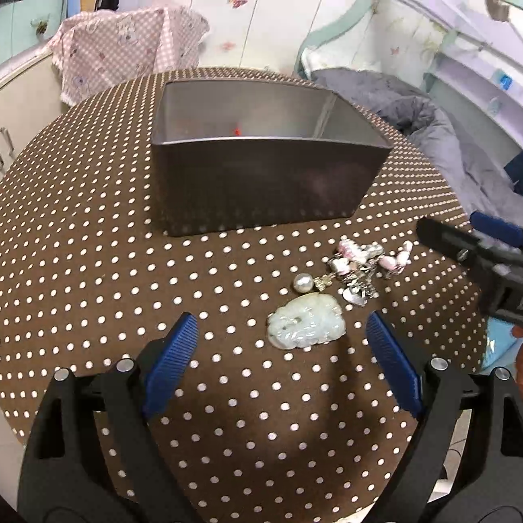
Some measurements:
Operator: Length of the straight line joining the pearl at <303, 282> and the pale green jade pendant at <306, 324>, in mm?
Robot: About 26 mm, straight-line.
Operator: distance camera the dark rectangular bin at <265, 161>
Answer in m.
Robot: Roughly 0.120 m from the viewpoint.
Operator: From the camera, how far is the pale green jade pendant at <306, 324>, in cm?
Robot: Roughly 12.4 cm.
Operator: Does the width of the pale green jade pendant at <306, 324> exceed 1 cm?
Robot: Yes.
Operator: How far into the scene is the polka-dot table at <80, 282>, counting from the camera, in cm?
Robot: Looks like 11.0 cm.
